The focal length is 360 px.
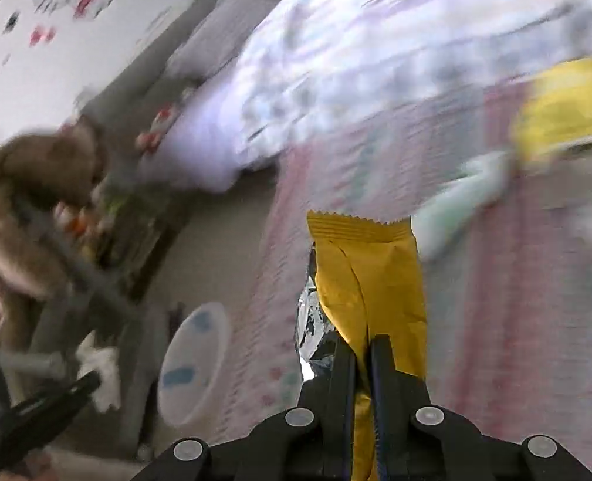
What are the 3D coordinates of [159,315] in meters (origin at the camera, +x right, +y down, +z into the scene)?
(-0.499, 0.260, 1.219)

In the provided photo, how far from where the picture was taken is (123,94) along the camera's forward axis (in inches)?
63.54

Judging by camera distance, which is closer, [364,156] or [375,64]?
[375,64]

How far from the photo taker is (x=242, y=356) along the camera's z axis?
0.384 metres

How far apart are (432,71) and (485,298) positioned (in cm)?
21.6

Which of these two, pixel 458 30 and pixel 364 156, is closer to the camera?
pixel 458 30

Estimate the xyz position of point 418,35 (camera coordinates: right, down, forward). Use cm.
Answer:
(10.8, -20.0, 29.3)

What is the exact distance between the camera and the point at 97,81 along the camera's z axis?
1.675m

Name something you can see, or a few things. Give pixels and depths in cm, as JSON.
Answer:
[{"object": "bin", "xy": [194, 364], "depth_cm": 55.4}, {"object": "yellow foil wrapper", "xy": [370, 264], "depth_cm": 11.9}]

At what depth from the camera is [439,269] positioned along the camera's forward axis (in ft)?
0.876

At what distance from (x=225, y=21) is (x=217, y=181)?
1.026 meters

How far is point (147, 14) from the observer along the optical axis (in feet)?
5.718

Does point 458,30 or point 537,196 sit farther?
point 458,30

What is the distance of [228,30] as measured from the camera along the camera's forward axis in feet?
5.260

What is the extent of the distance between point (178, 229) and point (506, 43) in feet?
5.919

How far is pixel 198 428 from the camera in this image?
38.6 cm

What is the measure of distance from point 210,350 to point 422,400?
530 mm

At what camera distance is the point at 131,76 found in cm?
163.5
